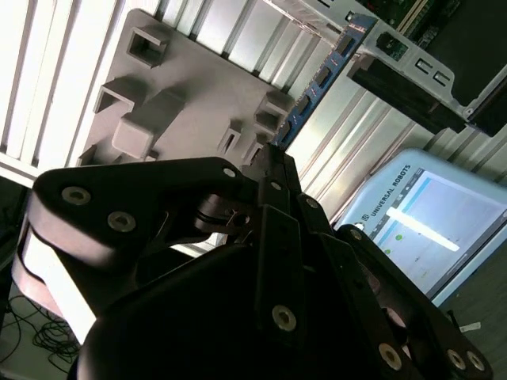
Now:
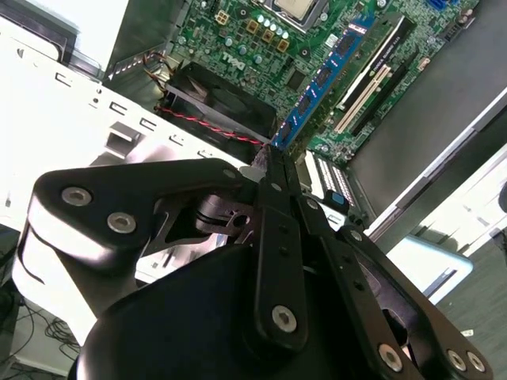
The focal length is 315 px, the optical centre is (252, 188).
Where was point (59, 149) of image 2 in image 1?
[68, 72]
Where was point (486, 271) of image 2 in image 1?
[492, 260]
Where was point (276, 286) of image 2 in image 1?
on the gripper
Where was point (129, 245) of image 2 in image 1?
on the gripper
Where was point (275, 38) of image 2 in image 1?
out of view
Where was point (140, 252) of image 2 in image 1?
on the gripper
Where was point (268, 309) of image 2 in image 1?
on the gripper
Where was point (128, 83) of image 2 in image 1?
out of view
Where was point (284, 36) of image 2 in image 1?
out of view
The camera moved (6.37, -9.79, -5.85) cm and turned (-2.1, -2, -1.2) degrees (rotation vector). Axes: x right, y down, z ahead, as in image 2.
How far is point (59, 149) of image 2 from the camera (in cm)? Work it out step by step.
Match in image 1: (68, 72)
Lens distortion: small
Corrected for the turn = (68, 72) rotated by (2.1, 2, 1.2) degrees = (83, 57)
Parallax in y = 57 - 149 = -92 px
Pixels from centre = 57 - 188 = -131 px
Depth = (focal length * move down - pixels from centre * move ahead) / parallax = (315 * (-9.79) - (-131) * (-5.85)) / (-92) = (-3083.85 - 766.35) / (-92) = -3850.2 / (-92) = 41.9 cm
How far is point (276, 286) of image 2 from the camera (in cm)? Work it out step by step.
Match in image 1: it moves with the camera, so can't triangulate
Estimated depth ≈ 7.1 cm
